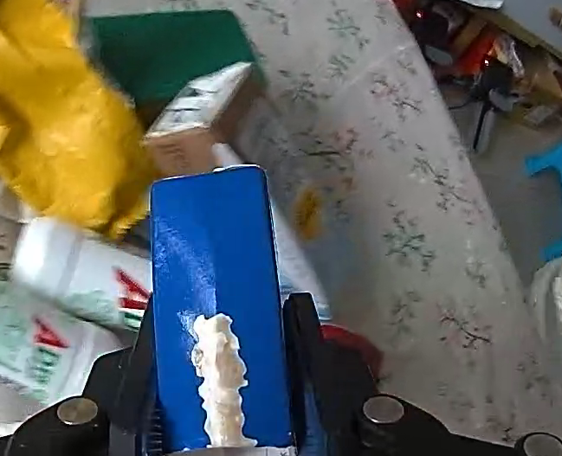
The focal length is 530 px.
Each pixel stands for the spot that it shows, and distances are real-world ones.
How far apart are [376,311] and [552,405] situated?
19.1 cm

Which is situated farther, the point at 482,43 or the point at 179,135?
the point at 482,43

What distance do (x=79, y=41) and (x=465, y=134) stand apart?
105.0cm

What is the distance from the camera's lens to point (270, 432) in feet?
0.267

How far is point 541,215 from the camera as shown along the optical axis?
1182mm

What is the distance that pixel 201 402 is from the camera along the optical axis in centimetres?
8.2

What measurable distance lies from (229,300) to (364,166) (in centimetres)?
28.9

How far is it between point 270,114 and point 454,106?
3.194 feet

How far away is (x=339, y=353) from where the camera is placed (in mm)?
92

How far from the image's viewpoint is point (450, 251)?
37.7 centimetres

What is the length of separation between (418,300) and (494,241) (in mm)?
122

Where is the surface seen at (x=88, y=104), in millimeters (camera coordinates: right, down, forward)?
(-79, -50, 204)

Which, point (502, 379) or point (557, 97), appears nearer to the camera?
point (502, 379)

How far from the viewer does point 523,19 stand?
1.082m

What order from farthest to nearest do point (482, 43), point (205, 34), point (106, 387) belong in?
point (482, 43) > point (205, 34) > point (106, 387)

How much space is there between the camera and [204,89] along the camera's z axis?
21.6 centimetres

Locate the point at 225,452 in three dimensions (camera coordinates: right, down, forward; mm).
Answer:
(-8, 37, 82)

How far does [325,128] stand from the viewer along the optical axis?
0.362 metres

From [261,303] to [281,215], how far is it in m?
0.135

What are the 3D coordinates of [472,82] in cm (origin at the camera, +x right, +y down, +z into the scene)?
(44.1, -32.0, 112.4)

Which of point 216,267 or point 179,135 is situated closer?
point 216,267

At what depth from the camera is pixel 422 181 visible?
39.5 centimetres

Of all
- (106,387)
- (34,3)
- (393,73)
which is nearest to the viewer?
(106,387)
